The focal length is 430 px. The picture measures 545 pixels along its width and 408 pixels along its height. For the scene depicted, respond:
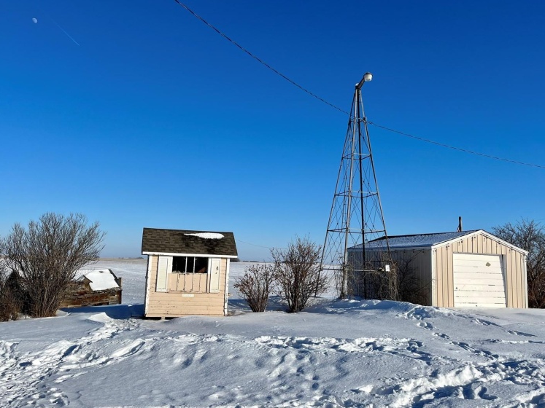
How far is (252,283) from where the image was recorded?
16.2 m

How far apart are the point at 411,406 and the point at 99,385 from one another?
4.67m

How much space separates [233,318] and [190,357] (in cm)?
599

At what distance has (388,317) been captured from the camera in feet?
42.9

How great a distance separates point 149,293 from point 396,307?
323 inches

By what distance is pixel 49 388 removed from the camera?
6.66 m

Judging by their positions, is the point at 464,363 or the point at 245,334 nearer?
the point at 464,363

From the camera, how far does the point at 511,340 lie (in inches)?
388

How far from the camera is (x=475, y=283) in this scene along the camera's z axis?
1669 centimetres

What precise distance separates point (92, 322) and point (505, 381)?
10.7 m

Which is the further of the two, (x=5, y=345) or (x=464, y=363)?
(x=5, y=345)

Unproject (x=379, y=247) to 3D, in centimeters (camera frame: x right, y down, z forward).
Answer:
(473, 193, 1914)

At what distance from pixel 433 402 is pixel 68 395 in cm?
514

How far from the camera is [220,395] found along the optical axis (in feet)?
20.0

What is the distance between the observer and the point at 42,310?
16.8 m

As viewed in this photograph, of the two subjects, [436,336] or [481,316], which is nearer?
[436,336]

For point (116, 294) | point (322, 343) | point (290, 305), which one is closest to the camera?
point (322, 343)

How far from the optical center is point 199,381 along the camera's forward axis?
22.3 feet

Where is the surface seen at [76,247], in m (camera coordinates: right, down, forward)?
(-8.04, 1.79, 17.70)

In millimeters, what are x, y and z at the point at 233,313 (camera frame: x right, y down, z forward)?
(-1426, 3976, 15576)

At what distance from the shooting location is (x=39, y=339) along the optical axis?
1019cm

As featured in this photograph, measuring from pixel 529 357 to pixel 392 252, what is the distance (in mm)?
10317

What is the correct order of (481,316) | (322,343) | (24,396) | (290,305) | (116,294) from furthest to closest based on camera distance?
(116,294) → (290,305) → (481,316) → (322,343) → (24,396)
